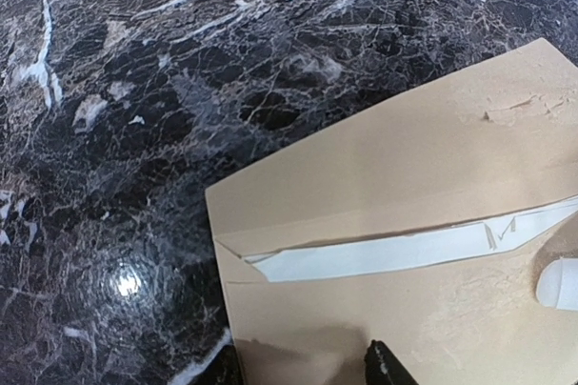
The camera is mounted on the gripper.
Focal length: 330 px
Query: lateral/vertical alignment correction for the envelope at pixel (502,140)
Result: right by 8.1 cm, up by 5.7 cm
Query: Moving forward 8.2 cm along where it's aimed, does the hand stay short of the envelope at pixel (502,140)? True or false?
Result: false
Query: How far laterally do the gripper fingers have to travel to be aligned with the thin white strip at pixel (502,233)?
Result: right by 7.5 cm
Query: How far forward is the thin white strip at pixel (502,233), measured from the fingertips along where the gripper points?
Result: approx. 2.8 cm
